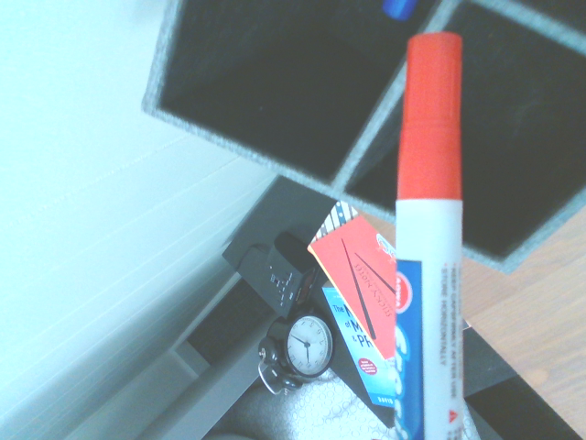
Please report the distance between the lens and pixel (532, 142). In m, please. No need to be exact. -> 0.25 m.
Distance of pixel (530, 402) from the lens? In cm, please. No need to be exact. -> Pixel (530, 402) sits about 119 cm away.
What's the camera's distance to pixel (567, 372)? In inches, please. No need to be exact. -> Maybe 12 in.
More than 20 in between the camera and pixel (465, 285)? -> no
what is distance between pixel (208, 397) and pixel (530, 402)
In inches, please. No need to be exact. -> Around 29 in.
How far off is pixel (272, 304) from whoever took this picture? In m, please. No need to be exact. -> It's about 0.85 m away.
